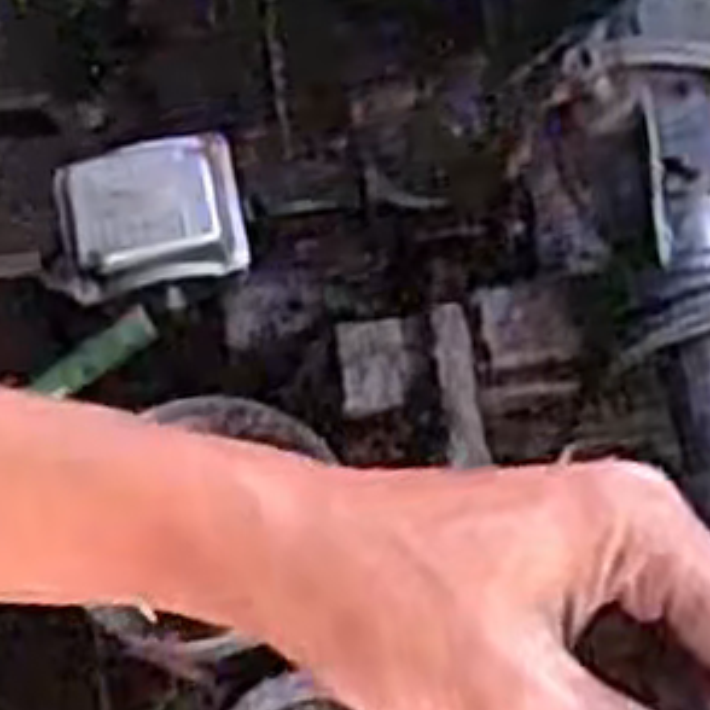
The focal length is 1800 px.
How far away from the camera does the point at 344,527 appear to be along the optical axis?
0.379m

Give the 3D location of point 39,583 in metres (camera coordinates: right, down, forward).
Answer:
(-0.071, 0.052, 0.402)

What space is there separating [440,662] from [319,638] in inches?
1.06

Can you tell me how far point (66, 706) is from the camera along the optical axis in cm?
78.3

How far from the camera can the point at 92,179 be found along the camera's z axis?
85.5 cm

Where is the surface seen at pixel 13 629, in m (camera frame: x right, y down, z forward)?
(-0.151, 0.121, 0.781)

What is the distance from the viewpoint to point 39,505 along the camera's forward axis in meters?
0.390

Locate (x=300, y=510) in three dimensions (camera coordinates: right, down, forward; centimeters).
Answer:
(-1.2, 3.3, 38.1)

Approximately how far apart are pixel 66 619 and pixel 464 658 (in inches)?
17.32

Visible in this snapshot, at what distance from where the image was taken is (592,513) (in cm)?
38.8

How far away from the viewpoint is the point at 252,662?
78.3 cm

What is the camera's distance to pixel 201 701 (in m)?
0.784

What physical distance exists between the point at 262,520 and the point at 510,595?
5.5 centimetres

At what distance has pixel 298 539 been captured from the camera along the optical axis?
380 millimetres

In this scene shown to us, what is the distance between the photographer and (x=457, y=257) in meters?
0.854

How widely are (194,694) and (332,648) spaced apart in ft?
1.360
